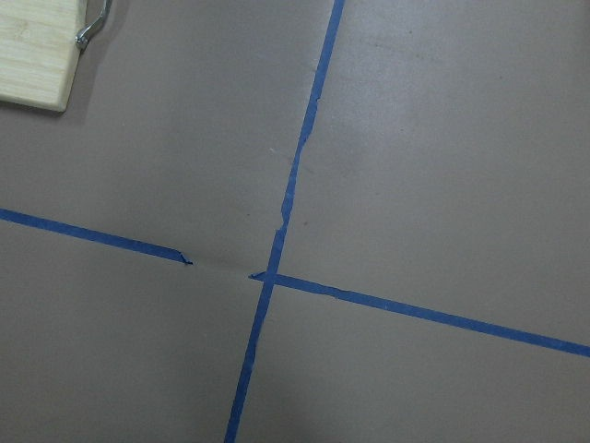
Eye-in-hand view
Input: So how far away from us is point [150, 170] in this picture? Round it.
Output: Estimated at 0.40 m.
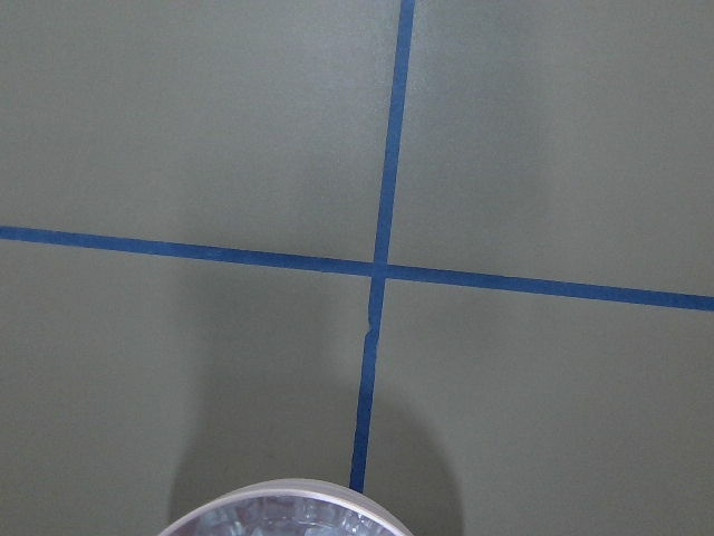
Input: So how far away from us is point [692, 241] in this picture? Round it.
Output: Estimated at 0.36 m.
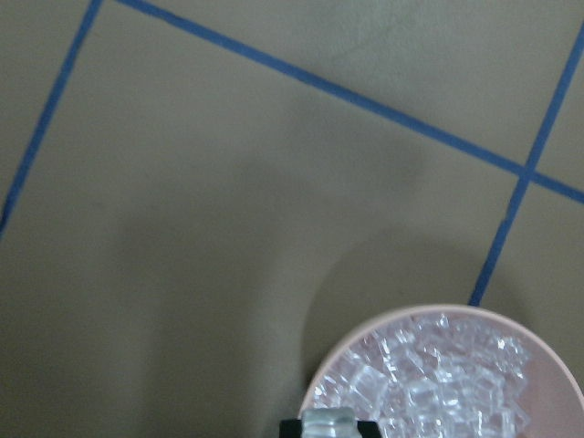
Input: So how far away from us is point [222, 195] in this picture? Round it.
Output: Estimated at 0.37 m.
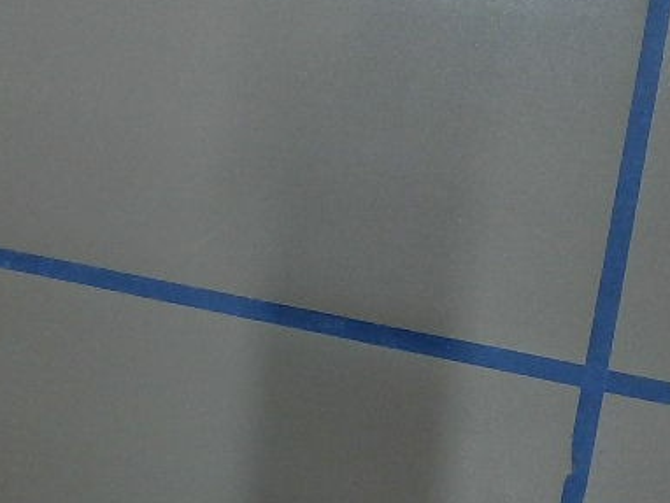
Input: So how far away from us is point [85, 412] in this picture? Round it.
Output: Estimated at 0.41 m.
